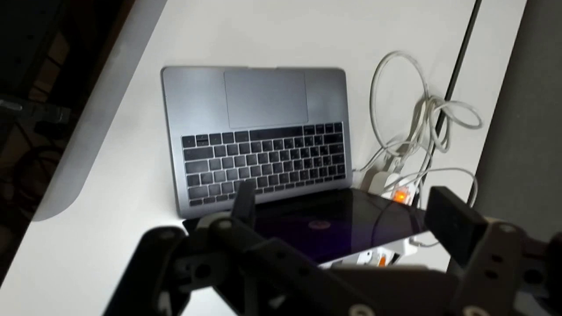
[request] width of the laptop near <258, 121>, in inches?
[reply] About 8.2 in, judging by the image.
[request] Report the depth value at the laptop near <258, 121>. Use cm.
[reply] It's 49.8 cm away.
